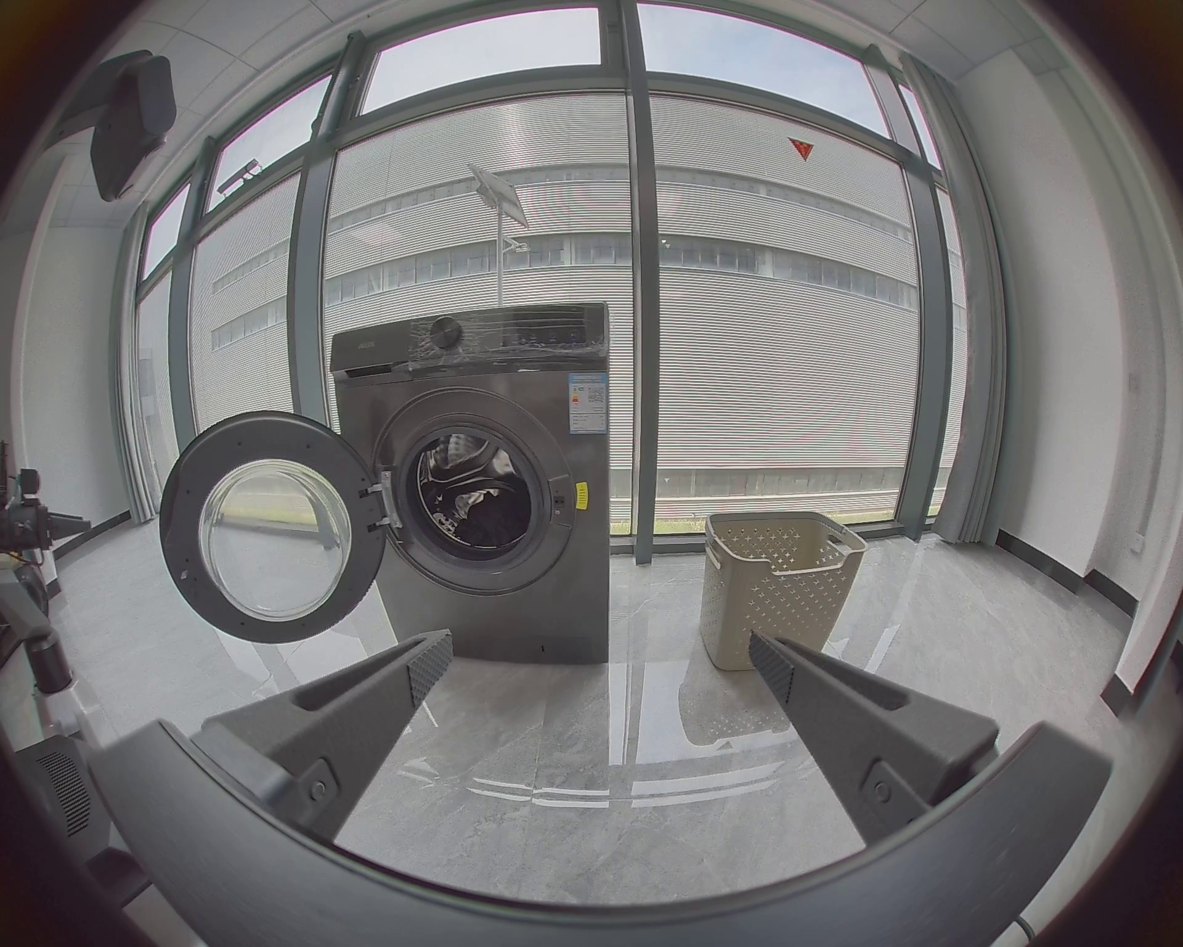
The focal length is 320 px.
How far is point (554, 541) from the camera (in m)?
0.643
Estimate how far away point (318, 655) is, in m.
0.668
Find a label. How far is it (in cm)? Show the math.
Position in the image: (585, 386)
Endpoints: (588, 373), (588, 433)
Span in pixels = 433 - 373 = 60 px
Actual span ≈ 10.7 cm
Distance from the camera = focal length · actual span / span in pixels = 320 · 10.7 / 60 = 57.1 cm
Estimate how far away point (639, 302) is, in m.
0.985
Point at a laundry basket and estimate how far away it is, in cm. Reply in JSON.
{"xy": [790, 600], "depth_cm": 62.1}
